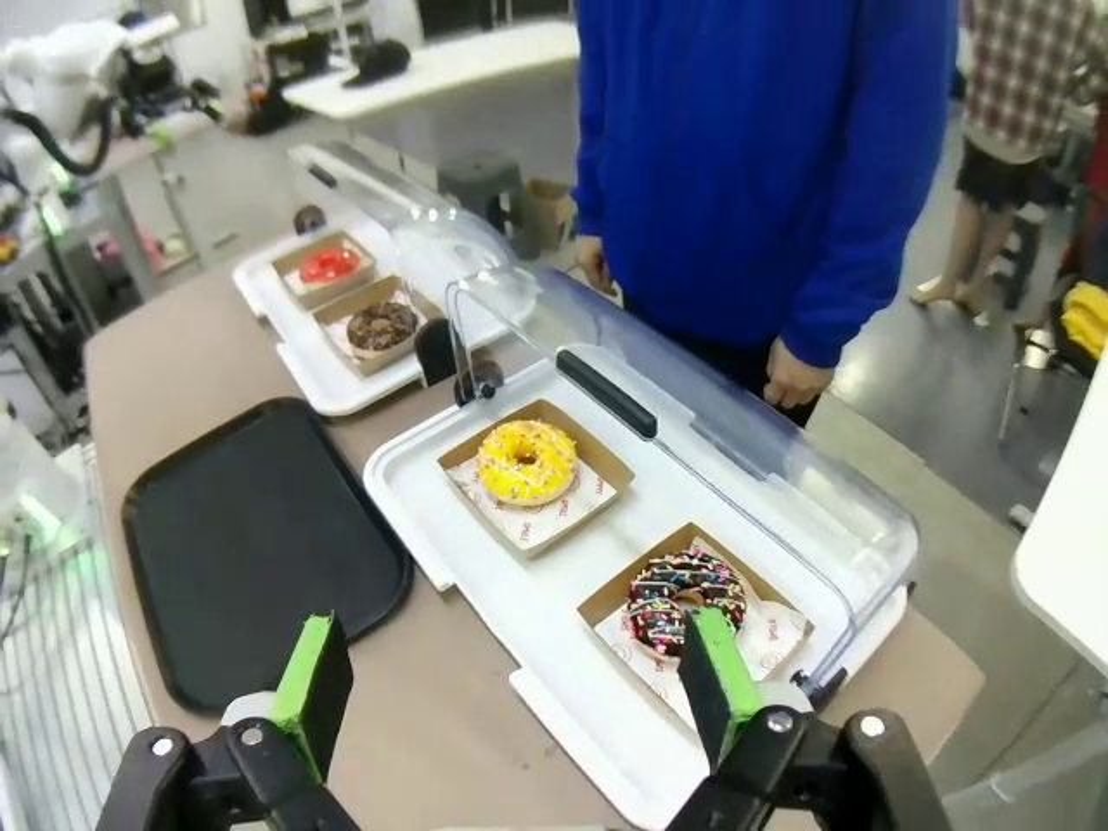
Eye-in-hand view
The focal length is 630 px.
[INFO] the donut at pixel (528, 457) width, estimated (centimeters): 9.0
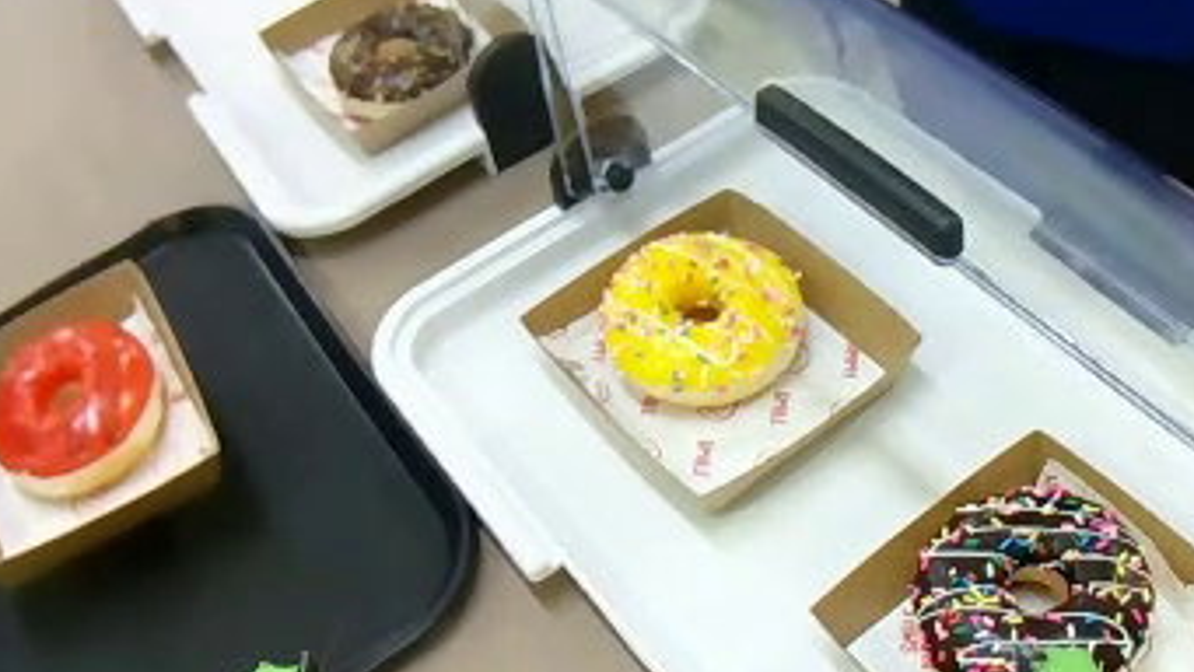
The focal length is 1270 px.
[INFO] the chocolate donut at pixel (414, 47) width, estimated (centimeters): 9.0
